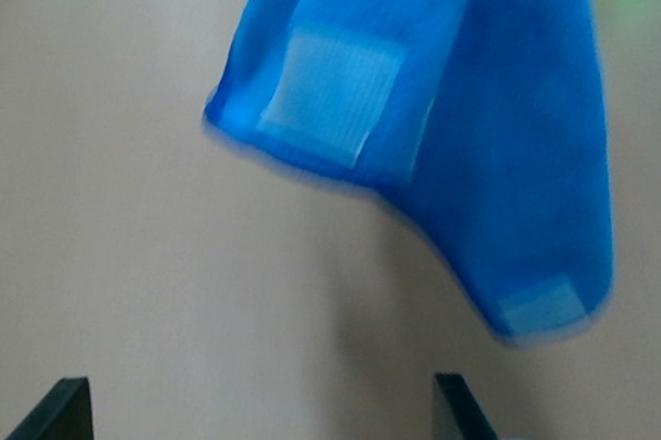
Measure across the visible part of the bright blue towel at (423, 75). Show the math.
True size ≈ 14.9 cm
Opposite edges: (217, 88), (598, 65)
Size in pixels = √((598 - 217)² + (88 - 65)²) = 382 px
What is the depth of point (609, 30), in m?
0.71
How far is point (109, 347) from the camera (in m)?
0.43
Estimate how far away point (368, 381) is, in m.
0.41
